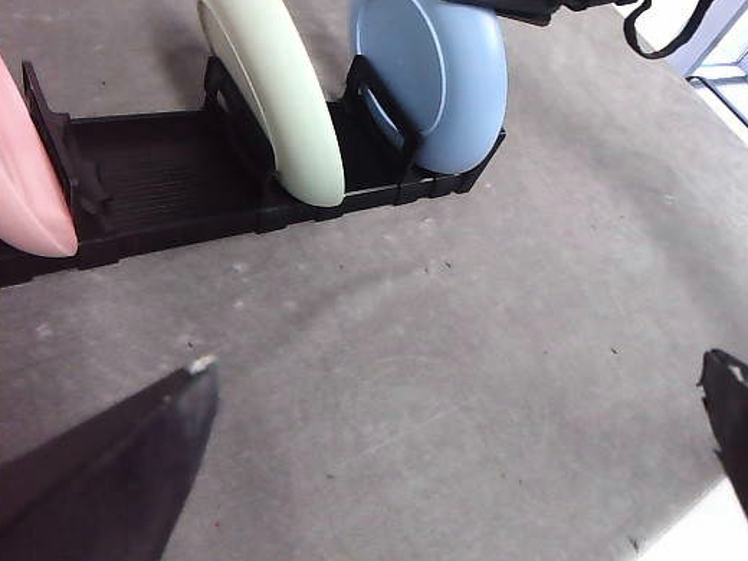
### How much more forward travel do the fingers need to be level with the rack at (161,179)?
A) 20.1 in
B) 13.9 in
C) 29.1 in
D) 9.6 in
B) 13.9 in

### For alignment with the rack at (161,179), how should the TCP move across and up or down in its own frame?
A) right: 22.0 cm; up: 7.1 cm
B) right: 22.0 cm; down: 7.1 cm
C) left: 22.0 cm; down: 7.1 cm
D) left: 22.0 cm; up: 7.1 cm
C) left: 22.0 cm; down: 7.1 cm

